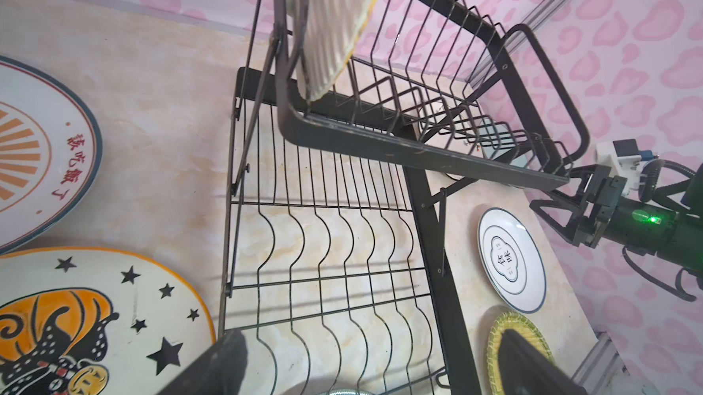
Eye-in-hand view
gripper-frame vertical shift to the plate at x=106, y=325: 10.9 cm down
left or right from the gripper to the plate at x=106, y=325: left
